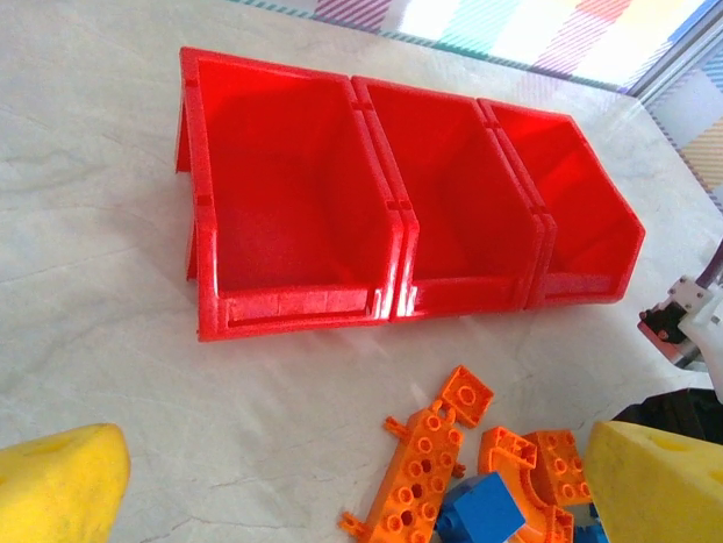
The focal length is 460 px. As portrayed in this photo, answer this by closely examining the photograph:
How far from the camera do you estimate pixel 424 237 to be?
15.45 inches

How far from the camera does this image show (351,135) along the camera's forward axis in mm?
318

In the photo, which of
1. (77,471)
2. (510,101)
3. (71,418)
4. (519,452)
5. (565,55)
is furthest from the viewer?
(565,55)

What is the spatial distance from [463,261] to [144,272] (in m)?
0.251

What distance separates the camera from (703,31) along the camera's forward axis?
708mm

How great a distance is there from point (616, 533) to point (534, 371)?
0.297 m

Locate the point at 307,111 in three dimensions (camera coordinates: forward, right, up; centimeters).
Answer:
(34.0, -4.0, 12.0)

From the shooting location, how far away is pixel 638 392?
0.400 meters

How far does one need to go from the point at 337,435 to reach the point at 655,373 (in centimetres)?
32.0

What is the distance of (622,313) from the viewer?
17.75 inches

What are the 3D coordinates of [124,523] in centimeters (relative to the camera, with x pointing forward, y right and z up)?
(21.4, -11.4, -12.1)

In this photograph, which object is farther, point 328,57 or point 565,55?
point 565,55

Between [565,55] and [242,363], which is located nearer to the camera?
[242,363]

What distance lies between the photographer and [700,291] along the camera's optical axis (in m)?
0.287

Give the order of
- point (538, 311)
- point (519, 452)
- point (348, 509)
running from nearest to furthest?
point (348, 509) < point (519, 452) < point (538, 311)

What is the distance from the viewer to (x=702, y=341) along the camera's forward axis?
0.276 metres

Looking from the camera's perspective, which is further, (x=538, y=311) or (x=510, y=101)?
(x=510, y=101)

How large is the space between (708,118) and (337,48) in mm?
618

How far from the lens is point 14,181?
278 millimetres

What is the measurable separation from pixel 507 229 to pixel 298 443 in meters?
0.220

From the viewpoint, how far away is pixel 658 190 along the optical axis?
0.623m

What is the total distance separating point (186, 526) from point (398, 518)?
10.9 centimetres

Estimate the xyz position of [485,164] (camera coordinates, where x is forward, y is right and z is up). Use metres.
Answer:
(0.376, 0.101, 0.087)
